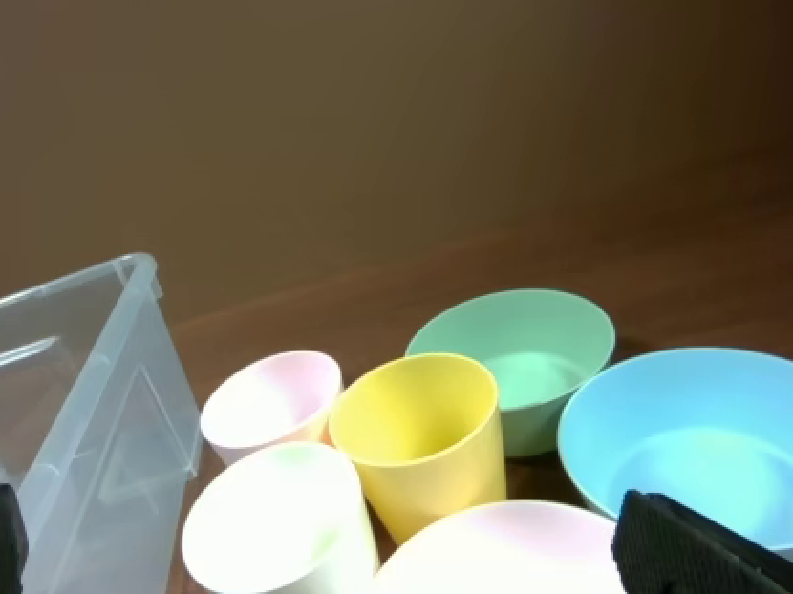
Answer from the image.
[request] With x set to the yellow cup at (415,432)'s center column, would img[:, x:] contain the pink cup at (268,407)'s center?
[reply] no
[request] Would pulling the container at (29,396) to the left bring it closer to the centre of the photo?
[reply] no
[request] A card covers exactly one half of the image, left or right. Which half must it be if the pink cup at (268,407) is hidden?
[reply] left
